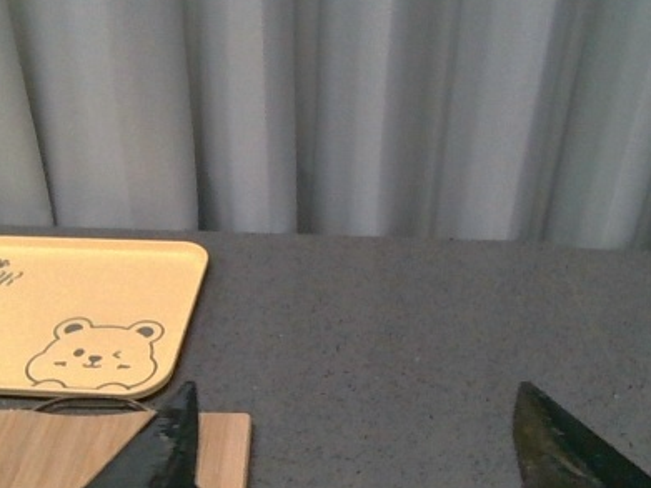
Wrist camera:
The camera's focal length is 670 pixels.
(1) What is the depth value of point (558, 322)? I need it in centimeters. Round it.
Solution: 60 cm.
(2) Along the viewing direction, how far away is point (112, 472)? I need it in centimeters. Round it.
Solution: 8 cm.
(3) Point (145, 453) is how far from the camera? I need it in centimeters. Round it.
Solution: 8 cm.
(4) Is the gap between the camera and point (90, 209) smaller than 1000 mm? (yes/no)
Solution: Yes.
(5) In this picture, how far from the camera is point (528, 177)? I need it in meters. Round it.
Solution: 0.71 m.
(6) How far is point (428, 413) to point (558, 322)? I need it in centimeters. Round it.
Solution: 18 cm.
